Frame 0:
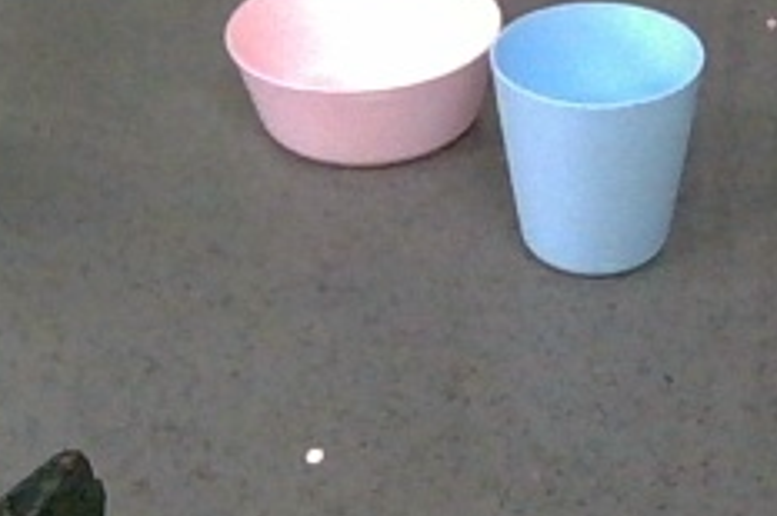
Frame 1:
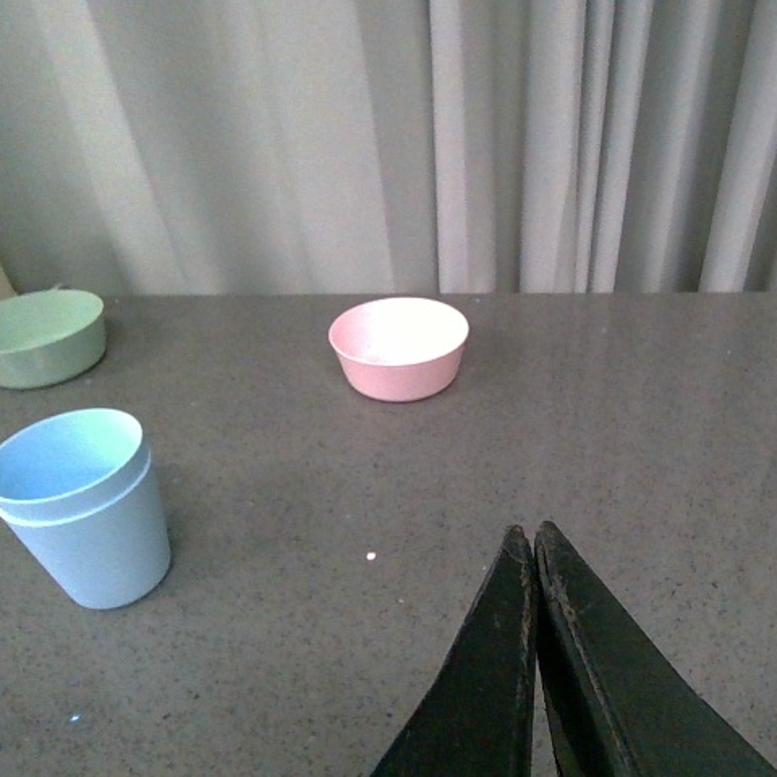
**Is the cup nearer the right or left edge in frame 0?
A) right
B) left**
A

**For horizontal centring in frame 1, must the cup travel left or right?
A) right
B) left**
A

